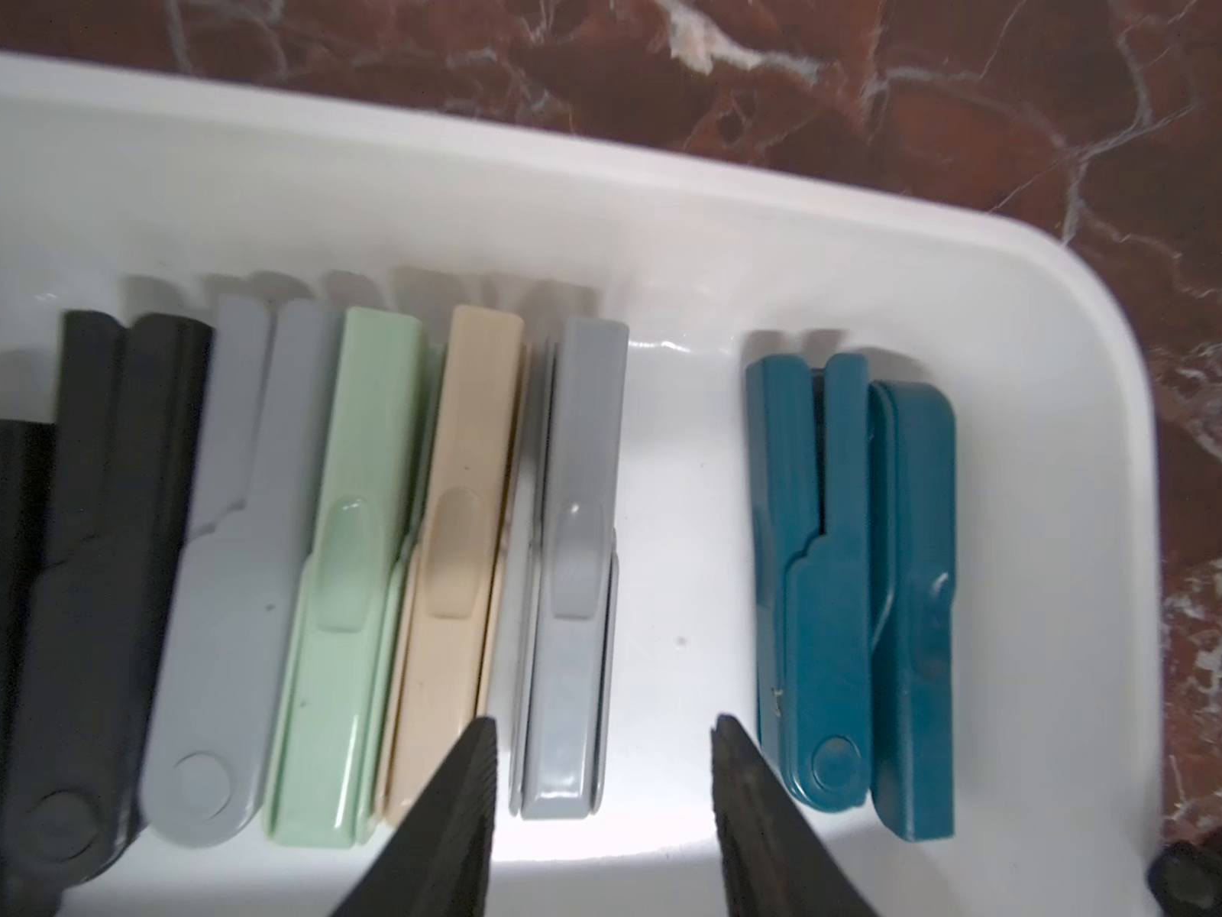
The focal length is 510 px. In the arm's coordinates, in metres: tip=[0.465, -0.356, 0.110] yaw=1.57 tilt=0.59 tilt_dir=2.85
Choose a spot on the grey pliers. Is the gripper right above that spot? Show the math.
Grey pliers: pixel (573, 555)
Going straight down, the gripper lands at: (567, 660)
Error right in the image ≈ 0.002 m
Error up in the image ≈ 0.028 m
Image right, in the arm's axes = (cos(yaw), sin(yaw)) = (cos(1.57), sin(1.57)) = (0.001, 1.000)
Image up, in the arm's axes = (-sin(yaw), cos(yaw)) = (-1.000, 0.001)
Move = error right · image right + error up · image up = 0.002 · (0.001, 1.000) + 0.028 · (-1.000, 0.001) = (-0.028, 0.002) m
New position = tip + move = (0.465, -0.356) + (-0.028, 0.002) = (0.437, -0.354) m
Distance to move = √((-0.028)² + 0.002²) = 0.028 m
Lined up (within 0.02 m)? 0.028 ≥ 0.02, so no
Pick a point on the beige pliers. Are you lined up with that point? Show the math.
Beige pliers: pixel (457, 555)
Going straight down, the gripper lands at: (567, 660)
Error right in the image ≈ -0.031 m
Error up in the image ≈ 0.029 m
Image right, in the arm's axes = (cos(yaw), sin(yaw)) = (cos(1.57), sin(1.57)) = (0.001, 1.000)
Image up, in the arm's axes = (-sin(yaw), cos(yaw)) = (-1.000, 0.001)
Move = error right · image right + error up · image up = -0.031 · (0.001, 1.000) + 0.029 · (-1.000, 0.001) = (-0.029, -0.031) m
New position = tip + move = (0.465, -0.356) + (-0.029, -0.031) = (0.436, -0.387) m
Distance to move = √((-0.029)² + (-0.031)²) = 0.042 m
Lined up (within 0.02 m)? 0.042 ≥ 0.02, so no
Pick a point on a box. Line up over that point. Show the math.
Box: pixel (903, 229)
Going straight down, the gripper lands at: (567, 660)
Error right in the image ≈ 0.088 m
Error up in the image ≈ 0.112 m
Image right, in the arm's axes = (cos(yaw), sin(yaw)) = (cos(1.57), sin(1.57)) = (0.001, 1.000)
Image up, in the arm's axes = (-sin(yaw), cos(yaw)) = (-1.000, 0.001)
Move = error right · image right + error up · image up = 0.088 · (0.001, 1.000) + 0.112 · (-1.000, 0.001) = (-0.112, 0.088) m
New position = tip + move = (0.465, -0.356) + (-0.112, 0.088) = (0.353, -0.268) m
Distance to move = √((-0.112)² + 0.088²) = 0.142 m
Lined up already (within 0.02 m)? 0.142 ≥ 0.02, so no
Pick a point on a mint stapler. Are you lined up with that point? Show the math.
Mint stapler: pixel (348, 555)
Going straight down, the gripper lands at: (567, 660)
Error right in the image ≈ -0.060 m
Error up in the image ≈ 0.030 m
Image right, in the arm's axes = (cos(yaw), sin(yaw)) = (cos(1.57), sin(1.57)) = (0.001, 1.000)
Image up, in the arm's axes = (-sin(yaw), cos(yaw)) = (-1.000, 0.001)
Move = error right · image right + error up · image up = -0.060 · (0.001, 1.000) + 0.030 · (-1.000, 0.001) = (-0.030, -0.060) m
New position = tip + move = (0.465, -0.356) + (-0.030, -0.060) = (0.435, -0.416) m
Distance to move = √((-0.030)² + (-0.060)²) = 0.067 m
Lined up (within 0.02 m)? 0.067 ≥ 0.02, so no
